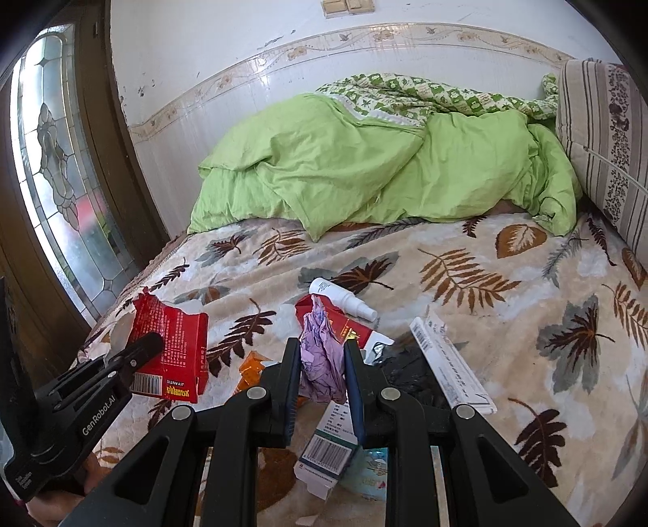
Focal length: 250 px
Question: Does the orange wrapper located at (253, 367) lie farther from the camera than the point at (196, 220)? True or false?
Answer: false

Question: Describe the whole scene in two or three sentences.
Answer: A black gripper reaches over a bed with a leaf-patterned cover, where wrappers, small boxes and a white tube-like container are piled up. Bright green bedding is bunched against the wall behind, with a striped pillow to the right. A dark-framed door with decorative glass stands on the left.

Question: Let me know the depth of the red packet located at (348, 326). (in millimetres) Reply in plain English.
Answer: Its depth is about 244 mm.

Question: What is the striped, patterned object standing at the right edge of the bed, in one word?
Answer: Pillow

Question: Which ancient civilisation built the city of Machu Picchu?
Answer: The Inca civilisation built Machu Picchu.

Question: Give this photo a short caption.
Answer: Gripper over litter on a bed

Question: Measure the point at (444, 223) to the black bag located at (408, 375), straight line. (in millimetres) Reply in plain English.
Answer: About 387 mm, straight-line.

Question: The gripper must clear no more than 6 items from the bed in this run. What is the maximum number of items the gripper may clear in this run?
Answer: It may clear at most 6 items.

